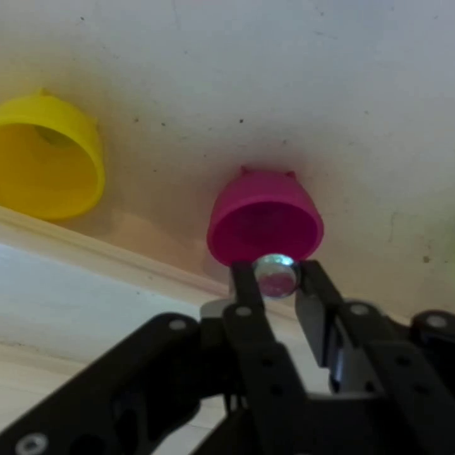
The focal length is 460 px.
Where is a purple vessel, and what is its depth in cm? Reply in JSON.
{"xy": [259, 189], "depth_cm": 22.0}
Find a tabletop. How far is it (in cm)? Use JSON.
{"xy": [394, 101], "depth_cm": 21.8}
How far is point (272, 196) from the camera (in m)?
0.214
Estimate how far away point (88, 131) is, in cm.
20.7
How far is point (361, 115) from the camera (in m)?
0.223
